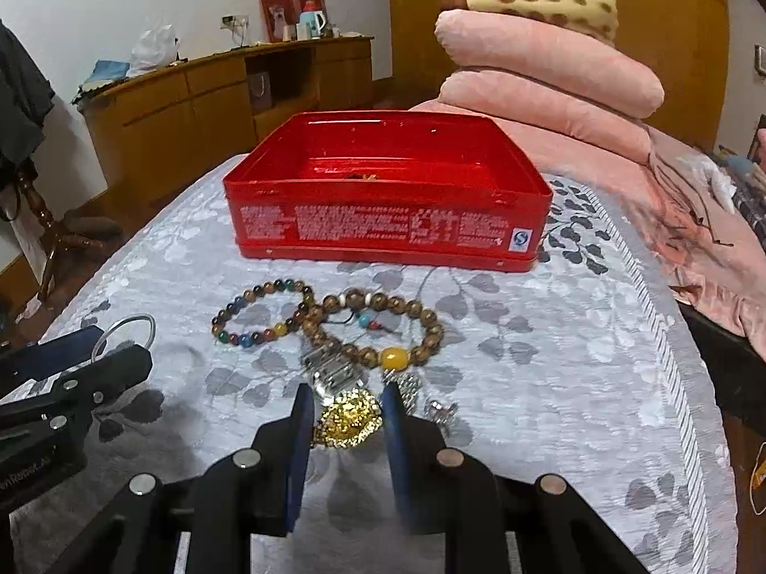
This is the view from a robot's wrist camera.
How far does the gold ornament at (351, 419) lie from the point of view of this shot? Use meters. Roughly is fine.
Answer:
0.11 m
